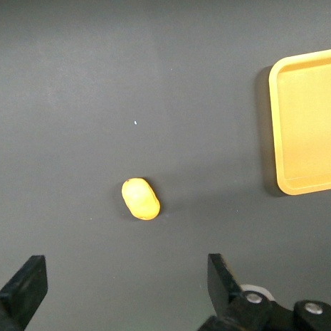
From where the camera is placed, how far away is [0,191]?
21.08 inches

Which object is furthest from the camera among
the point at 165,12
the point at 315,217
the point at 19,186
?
the point at 315,217

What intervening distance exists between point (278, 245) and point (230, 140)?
10.09 inches

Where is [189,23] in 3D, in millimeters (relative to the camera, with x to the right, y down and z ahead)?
(44, -261, 510)

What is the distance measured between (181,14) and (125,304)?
606 mm

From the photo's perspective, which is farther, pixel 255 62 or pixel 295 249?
pixel 295 249

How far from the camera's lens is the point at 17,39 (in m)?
0.487

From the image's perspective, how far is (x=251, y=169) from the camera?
0.571 meters

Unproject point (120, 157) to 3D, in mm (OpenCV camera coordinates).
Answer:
(-90, -15, 545)

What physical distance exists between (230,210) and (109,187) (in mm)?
254

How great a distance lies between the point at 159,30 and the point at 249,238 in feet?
1.493

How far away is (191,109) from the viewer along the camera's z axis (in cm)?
53.9

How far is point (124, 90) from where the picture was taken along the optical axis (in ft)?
1.711

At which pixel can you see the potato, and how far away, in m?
(141,198), 0.518 m

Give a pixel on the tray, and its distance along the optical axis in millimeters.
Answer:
(324, 122), 562 millimeters

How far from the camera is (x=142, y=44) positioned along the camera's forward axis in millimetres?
509

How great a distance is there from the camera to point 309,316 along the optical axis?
0.317 feet

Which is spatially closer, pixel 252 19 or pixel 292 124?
pixel 252 19

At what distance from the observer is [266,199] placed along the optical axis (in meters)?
0.587
